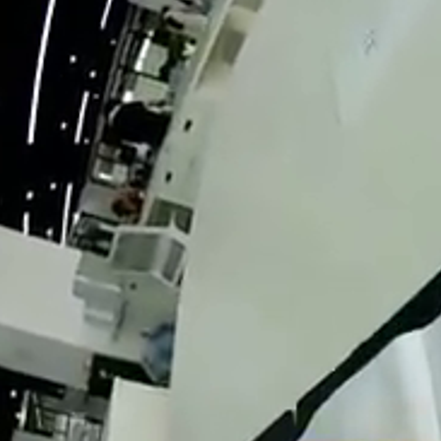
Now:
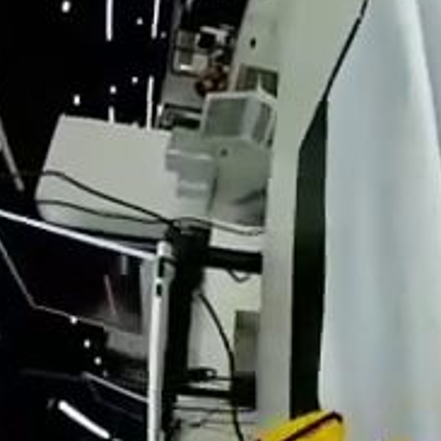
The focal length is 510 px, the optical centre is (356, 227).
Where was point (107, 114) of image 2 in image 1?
[21, 222]
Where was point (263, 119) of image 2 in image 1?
[174, 256]
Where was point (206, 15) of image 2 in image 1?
[128, 130]
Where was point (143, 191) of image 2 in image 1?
[50, 314]
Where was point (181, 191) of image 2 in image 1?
[88, 319]
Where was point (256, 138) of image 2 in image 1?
[166, 276]
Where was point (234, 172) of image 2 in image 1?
[143, 306]
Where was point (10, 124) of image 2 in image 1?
out of view
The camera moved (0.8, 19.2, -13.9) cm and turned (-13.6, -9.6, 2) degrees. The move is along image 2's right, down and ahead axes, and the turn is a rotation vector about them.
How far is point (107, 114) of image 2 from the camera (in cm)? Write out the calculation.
In image 1: (21, 222)
Lens distortion: too large to triangulate
Estimated depth ≈ 503.9 cm
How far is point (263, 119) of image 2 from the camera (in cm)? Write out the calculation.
In image 1: (174, 256)
Lens distortion: too large to triangulate
Estimated depth ≈ 325.9 cm
